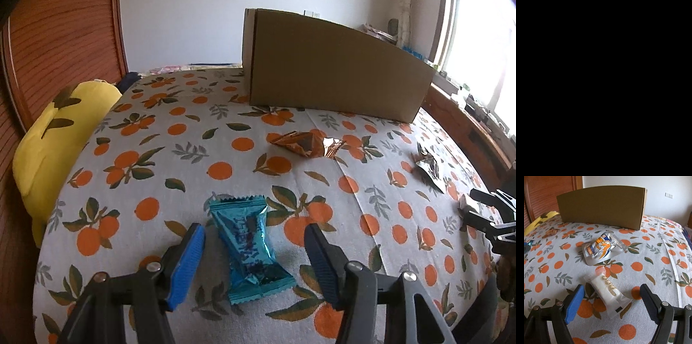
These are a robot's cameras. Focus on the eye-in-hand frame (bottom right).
In this image, the surface at 629,206 is behind the white snack bar at 610,294 by roughly 9.0 centimetres.
The distance from the silver-and-orange pouch at 602,248 to the surface at 642,261 is 7.8 centimetres.
Measured point to point, the white snack bar at 610,294 and the box at 601,208 are 22.4 centimetres apart.
Between the silver-and-orange pouch at 602,248 and the box at 601,208, the one lying at greater depth is the box.
Comparing the surface at 596,219 and the surface at 652,264, the smaller distance from the camera belongs to the surface at 652,264.
The distance from the surface at 596,219 to the surface at 629,206 is 11.4 centimetres.
The range from the camera to the surface at 642,261 is 15.5 centimetres.
